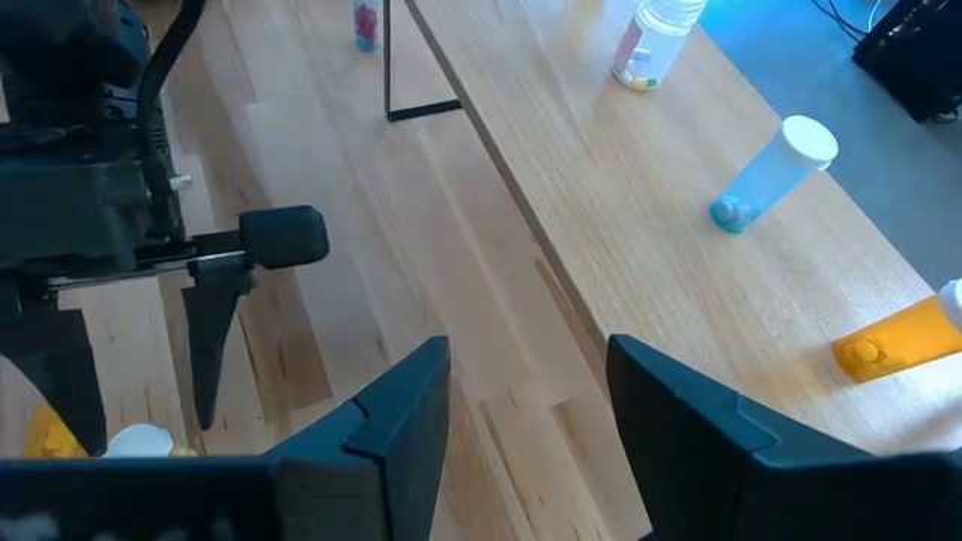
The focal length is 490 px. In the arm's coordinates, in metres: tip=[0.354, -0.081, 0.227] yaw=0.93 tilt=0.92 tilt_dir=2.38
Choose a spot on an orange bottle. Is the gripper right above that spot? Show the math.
Orange bottle: pixel (917, 335)
Spot straight below the gripper: (481, 442)
Error right in the image ≈ 0.178 m
Error up in the image ≈ 0.041 m
Image right, in the arm's axes = (cos(yaw), sin(yaw)) = (cos(0.93), sin(0.93)) = (0.598, 0.802)
Image up, in the arm's axes = (-sin(yaw), cos(yaw)) = (-0.802, 0.598)
Move = error right × image right + error up × image up = 0.178 × (0.598, 0.802) + 0.041 × (-0.802, 0.598) = (0.074, 0.167) m
Target = tip + move = (0.354, -0.081) + (0.074, 0.167) = (0.428, 0.086) m
Distance to move = √(0.074² + 0.167²) = 0.183 m
Lined up (within 0.02 m)? 0.183 ≥ 0.02, so no
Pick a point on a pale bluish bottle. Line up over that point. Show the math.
Pale bluish bottle: pixel (800, 152)
Spot straight below the gripper: (481, 442)
Error right in the image ≈ 0.128 m
Error up in the image ≈ 0.111 m
Image right, in the arm's axes = (cos(yaw), sin(yaw)) = (cos(0.93), sin(0.93)) = (0.598, 0.802)
Image up, in the arm's axes = (-sin(yaw), cos(yaw)) = (-0.802, 0.598)
Move = error right × image right + error up × image up = 0.128 × (0.598, 0.802) + 0.111 × (-0.802, 0.598) = (-0.012, 0.169) m
Target = tip + move = (0.354, -0.081) + (-0.012, 0.169) = (0.342, 0.088) m
Distance to move = √((-0.012)² + 0.169²) = 0.169 m
Lined up to begin with (within 0.02 m)? 0.169 ≥ 0.02, so no
